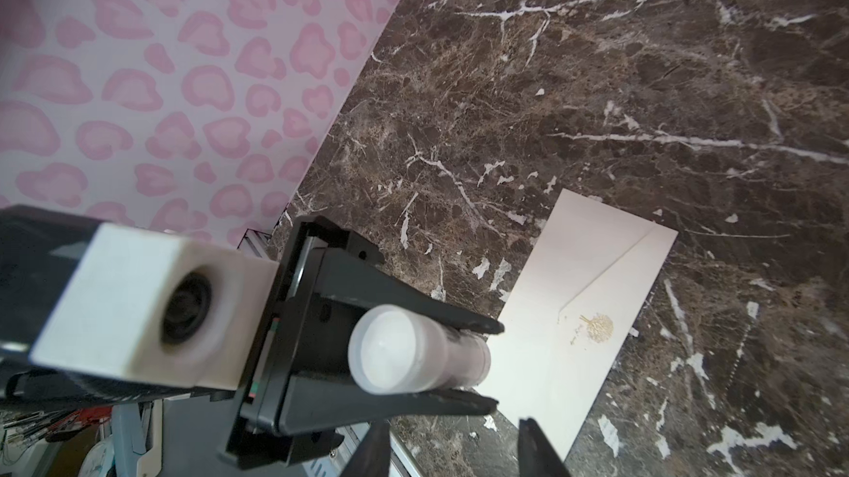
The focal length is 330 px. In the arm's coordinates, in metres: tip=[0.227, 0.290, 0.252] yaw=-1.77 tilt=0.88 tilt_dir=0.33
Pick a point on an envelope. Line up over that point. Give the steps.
Envelope: at (587, 276)
Going straight down, the gripper lands at: (588, 344)
Error right in the image ≈ 0.005 m
Error up in the image ≈ 0.057 m
Image right, in the arm's axes = (cos(yaw), sin(yaw)) = (cos(-1.77), sin(-1.77)) = (-0.198, -0.980)
Image up, in the arm's axes = (-sin(yaw), cos(yaw)) = (0.980, -0.198)
Move = error right * image right + error up * image up = 0.005 * (-0.198, -0.980) + 0.057 * (0.980, -0.198) = (0.055, -0.016) m
New position = tip + move = (0.227, 0.290) + (0.055, -0.016) = (0.282, 0.274) m
Distance to move = sqrt(0.055^2 + (-0.016)^2) = 0.057 m
Already lined up (within 0.02 m)? 0.057 >= 0.02, so no
